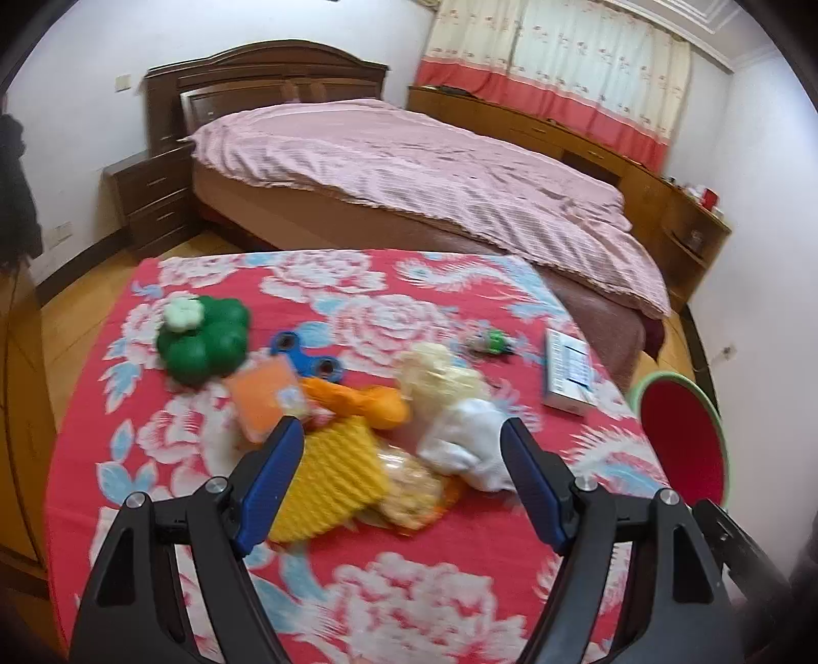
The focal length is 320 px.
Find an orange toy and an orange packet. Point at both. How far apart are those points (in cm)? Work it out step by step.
Orange toy: at (368, 401), depth ≈ 18.7 cm
Orange packet: at (266, 399), depth ≈ 16.6 cm
Gap in the image plane ≈ 5.7 cm
Depth gap = 18.7 - 16.6 = 2.1 cm
Straight-line distance = √(gap in the image plane² + depth gap²) = √(5.7² + 2.1²) = 6.1 cm
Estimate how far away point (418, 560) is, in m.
0.158
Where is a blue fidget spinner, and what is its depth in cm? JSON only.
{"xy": [300, 358], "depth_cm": 24.3}
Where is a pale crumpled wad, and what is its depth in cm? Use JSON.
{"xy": [435, 373], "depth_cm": 20.2}
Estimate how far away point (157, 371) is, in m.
0.213
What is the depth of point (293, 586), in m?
0.134
